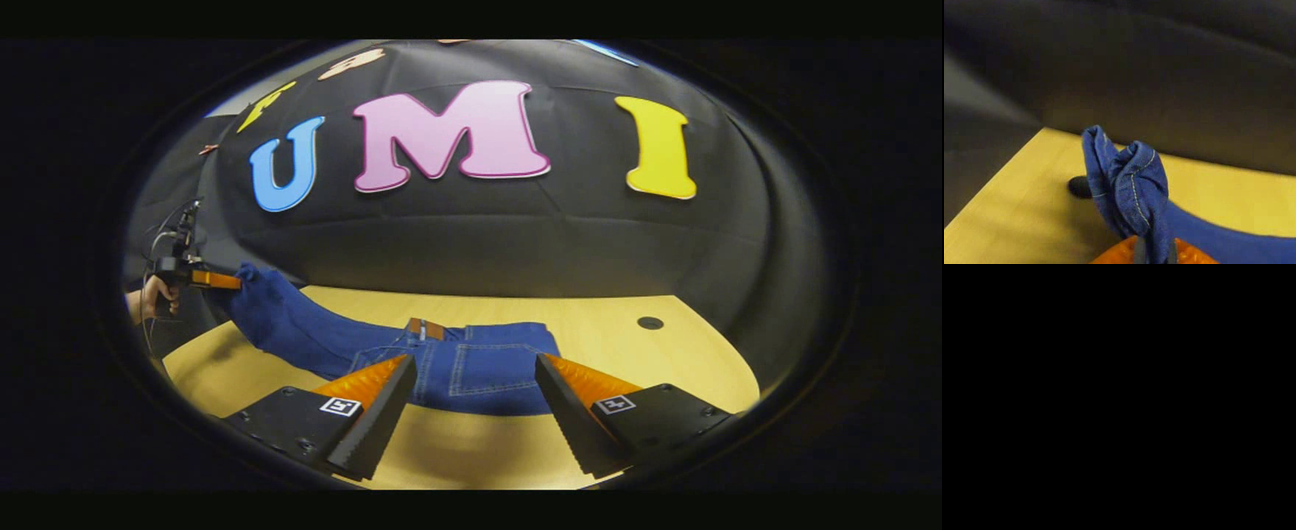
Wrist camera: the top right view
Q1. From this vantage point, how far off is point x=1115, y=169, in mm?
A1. 174 mm.

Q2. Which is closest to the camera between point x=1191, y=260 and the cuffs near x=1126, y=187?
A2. Point x=1191, y=260.

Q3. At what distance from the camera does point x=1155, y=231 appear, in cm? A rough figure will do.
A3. 14 cm.

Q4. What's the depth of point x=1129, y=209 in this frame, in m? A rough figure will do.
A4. 0.15 m.

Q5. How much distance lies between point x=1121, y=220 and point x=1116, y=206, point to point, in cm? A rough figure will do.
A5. 1 cm.

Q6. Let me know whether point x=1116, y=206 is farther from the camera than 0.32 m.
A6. Nope.

